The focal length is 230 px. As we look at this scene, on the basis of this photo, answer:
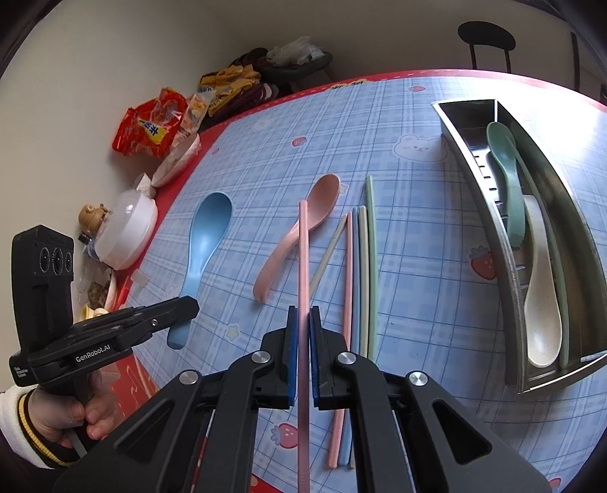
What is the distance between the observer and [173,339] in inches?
6.25

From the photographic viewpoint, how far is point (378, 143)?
10.08 inches

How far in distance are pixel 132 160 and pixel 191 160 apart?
0.985 ft

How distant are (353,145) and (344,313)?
0.701ft

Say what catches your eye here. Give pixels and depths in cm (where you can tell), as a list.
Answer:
- steel utensil tray (485, 212)
- pink spoon (323, 197): 22.8 cm
- pink chopstick (303, 258)
- cream spoon (541, 296)
- white lidded bowl (125, 231): 38.9 cm
- green spoon (508, 178)

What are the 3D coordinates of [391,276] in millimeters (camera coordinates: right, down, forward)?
(72, 19, 176)

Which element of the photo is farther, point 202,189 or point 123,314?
point 202,189

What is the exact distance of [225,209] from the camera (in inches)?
7.85

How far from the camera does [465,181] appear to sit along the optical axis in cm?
17.8

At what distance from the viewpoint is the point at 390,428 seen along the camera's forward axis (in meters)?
0.04

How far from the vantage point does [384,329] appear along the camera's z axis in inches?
6.28

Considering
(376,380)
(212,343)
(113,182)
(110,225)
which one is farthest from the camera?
(113,182)

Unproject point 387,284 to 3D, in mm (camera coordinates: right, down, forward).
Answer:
(68, 26, 175)

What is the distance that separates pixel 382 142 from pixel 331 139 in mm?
79

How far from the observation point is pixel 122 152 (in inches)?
21.91

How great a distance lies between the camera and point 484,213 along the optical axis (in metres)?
0.14

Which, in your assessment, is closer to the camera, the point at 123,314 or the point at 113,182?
the point at 123,314

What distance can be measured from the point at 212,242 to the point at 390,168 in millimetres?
195
